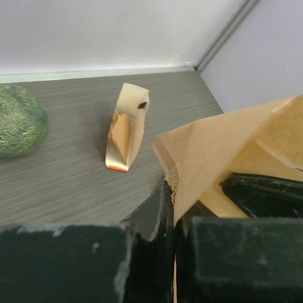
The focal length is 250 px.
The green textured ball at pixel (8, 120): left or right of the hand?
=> Left
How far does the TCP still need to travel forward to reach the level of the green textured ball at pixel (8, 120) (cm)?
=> 19.6 centimeters
